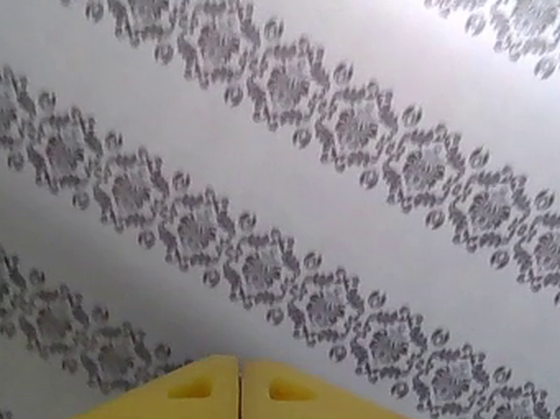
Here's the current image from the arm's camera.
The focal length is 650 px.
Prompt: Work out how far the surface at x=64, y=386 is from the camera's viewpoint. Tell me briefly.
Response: Around 21.7 inches.

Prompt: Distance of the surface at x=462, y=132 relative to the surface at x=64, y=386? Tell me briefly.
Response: About 15.2 inches.

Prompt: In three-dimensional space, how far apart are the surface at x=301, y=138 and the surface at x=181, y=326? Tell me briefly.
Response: ~7.2 inches

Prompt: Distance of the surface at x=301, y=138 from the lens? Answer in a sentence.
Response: I'd say 19.1 inches.

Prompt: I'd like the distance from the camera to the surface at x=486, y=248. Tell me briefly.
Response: Depth: 20.0 inches.

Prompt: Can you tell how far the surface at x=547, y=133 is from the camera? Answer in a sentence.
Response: It's 18.9 inches away.

